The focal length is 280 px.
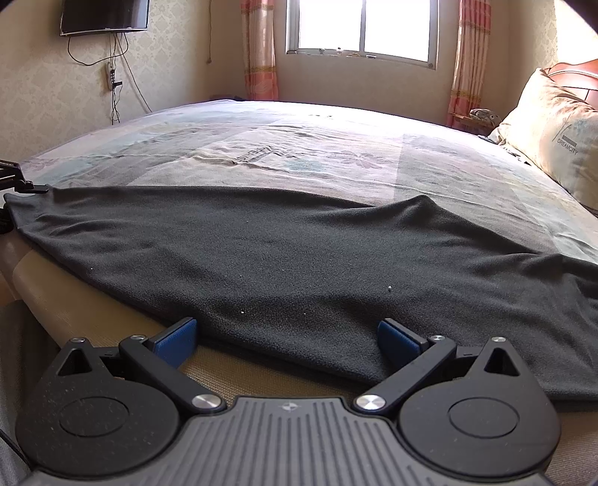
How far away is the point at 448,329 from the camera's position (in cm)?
14.5

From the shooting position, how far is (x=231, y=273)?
17.7cm

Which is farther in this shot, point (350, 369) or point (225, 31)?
point (225, 31)

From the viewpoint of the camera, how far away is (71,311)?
0.152 metres

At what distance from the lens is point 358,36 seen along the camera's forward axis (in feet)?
6.286

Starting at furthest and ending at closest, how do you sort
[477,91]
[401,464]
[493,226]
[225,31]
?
1. [225,31]
2. [477,91]
3. [493,226]
4. [401,464]

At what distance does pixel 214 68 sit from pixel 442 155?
256.4cm

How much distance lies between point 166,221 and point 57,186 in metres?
0.352

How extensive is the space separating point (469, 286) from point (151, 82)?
233.8 cm

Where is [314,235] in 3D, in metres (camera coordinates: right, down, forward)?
(0.019, -0.017, 0.220)

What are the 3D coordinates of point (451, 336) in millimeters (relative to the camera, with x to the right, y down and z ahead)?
(95, 46, 140)

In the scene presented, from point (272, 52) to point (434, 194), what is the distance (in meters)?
2.560

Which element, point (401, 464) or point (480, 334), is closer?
point (401, 464)

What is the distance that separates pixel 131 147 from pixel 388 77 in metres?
2.310

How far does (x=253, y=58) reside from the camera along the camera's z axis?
211.8cm

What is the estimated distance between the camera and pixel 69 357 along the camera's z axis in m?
0.064

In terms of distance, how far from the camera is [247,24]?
1.955m

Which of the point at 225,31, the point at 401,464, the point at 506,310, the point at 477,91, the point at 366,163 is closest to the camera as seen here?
the point at 401,464

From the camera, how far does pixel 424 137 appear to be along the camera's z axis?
0.701 meters

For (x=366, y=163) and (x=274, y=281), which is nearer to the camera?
(x=274, y=281)

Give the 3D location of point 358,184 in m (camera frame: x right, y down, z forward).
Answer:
(0.088, -0.094, 0.344)

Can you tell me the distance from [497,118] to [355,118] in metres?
1.294

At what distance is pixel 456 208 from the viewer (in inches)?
11.67
